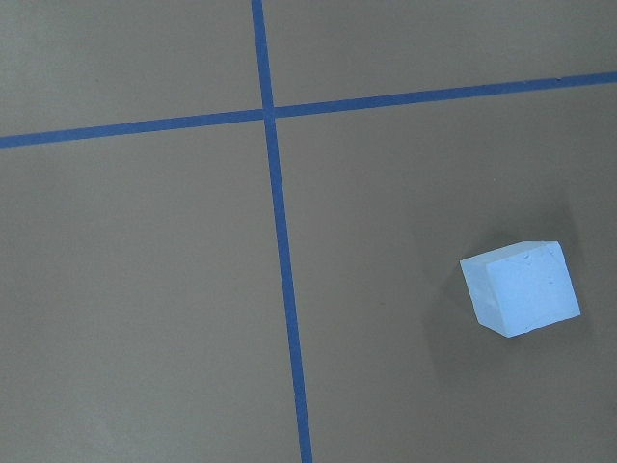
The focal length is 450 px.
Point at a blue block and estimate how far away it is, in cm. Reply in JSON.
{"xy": [519, 284], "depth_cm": 34.5}
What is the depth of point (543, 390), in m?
0.405
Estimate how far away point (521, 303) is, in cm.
34.4
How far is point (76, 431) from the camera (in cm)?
39.6
